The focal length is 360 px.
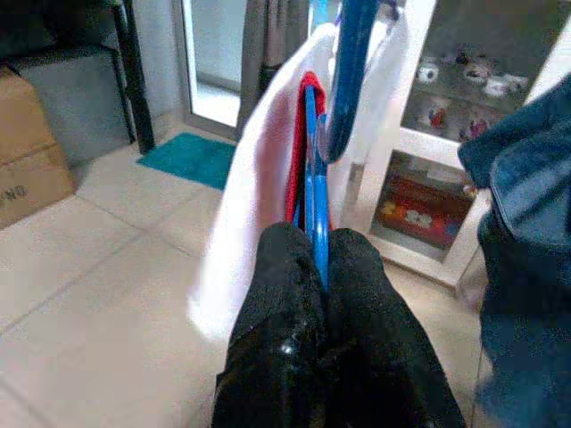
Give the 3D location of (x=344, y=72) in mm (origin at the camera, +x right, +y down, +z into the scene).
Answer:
(11, -26, 68)

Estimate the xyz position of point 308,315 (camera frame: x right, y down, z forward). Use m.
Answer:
(0.004, 0.019, 0.062)

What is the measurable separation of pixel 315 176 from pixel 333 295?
0.037 meters

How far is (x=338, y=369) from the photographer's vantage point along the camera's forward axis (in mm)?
61

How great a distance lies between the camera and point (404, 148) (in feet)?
2.972

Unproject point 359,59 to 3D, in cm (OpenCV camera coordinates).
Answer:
(1.4, -2.8, 6.6)

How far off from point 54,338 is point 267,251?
1.008 m

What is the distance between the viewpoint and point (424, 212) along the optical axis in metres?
1.081

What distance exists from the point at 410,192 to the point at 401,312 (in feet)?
3.473

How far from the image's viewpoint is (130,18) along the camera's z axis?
125.3 cm

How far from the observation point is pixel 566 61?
2.192ft

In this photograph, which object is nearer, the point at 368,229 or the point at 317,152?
the point at 317,152

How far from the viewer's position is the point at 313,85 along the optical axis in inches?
6.55

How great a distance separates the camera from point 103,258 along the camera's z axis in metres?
1.056

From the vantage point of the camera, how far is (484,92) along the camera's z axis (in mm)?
864

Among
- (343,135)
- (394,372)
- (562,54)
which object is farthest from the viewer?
(562,54)

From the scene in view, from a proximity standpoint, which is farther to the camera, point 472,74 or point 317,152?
point 472,74

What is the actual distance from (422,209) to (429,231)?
0.078 meters

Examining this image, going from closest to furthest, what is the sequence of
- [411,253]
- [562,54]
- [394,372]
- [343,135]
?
[394,372], [343,135], [562,54], [411,253]

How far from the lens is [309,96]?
0.160 m

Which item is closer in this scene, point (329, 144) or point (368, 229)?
point (329, 144)

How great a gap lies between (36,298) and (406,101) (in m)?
1.065
